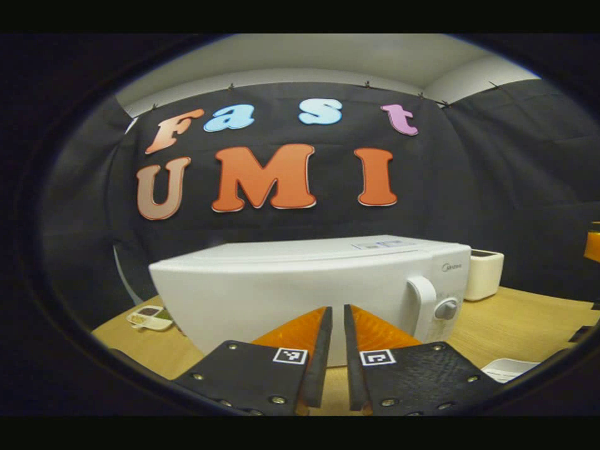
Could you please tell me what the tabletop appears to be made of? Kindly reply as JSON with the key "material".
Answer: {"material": "wood"}
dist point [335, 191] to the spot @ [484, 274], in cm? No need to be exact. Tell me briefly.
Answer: About 56 centimeters, straight-line.
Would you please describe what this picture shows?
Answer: A wide-angle view shows a two-fingered gripper in front of a white microwave oven on a table, with colourful letters on a dark backdrop behind it.
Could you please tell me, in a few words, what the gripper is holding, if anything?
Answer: It isn't holding anything.
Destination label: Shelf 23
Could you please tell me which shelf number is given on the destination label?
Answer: The destination label gives shelf number 23.
